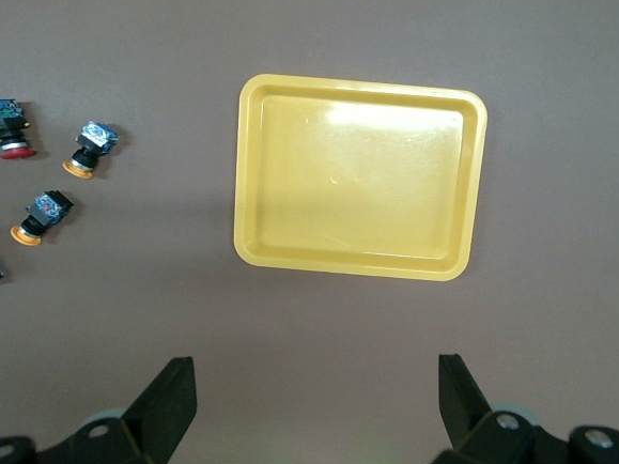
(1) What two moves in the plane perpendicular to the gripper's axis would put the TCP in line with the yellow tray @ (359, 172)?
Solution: right 1.4in, up 2.6in
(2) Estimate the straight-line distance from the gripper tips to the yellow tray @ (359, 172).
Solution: 17.6in
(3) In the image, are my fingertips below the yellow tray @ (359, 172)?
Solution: yes
